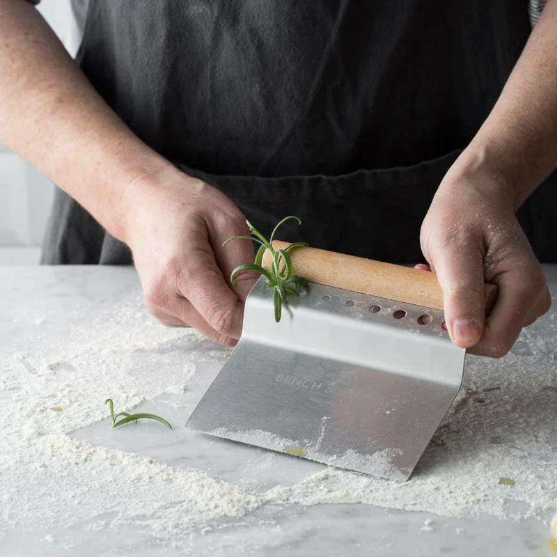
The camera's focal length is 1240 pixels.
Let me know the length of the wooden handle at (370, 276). 0.132 m
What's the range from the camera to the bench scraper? 0.691 m
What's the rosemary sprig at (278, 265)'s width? 0.048 m
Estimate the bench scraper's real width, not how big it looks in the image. 0.133 m
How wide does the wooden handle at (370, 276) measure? 0.018 m
